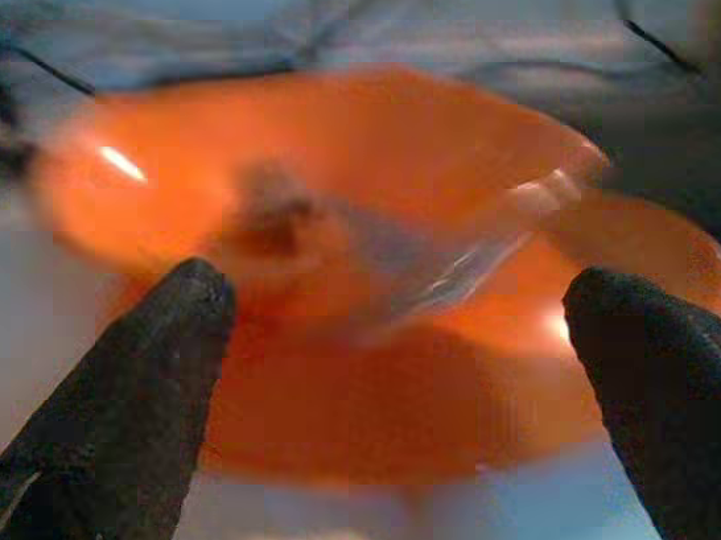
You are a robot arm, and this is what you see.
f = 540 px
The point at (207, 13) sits 46 centimetres from the camera.
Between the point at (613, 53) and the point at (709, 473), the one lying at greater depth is the point at (613, 53).
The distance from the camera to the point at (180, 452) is 8 centimetres.
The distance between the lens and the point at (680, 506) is 7 centimetres.
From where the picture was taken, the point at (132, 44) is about 47 centimetres away.
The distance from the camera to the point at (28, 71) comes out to 47 centimetres.
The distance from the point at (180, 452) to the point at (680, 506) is 7 centimetres.
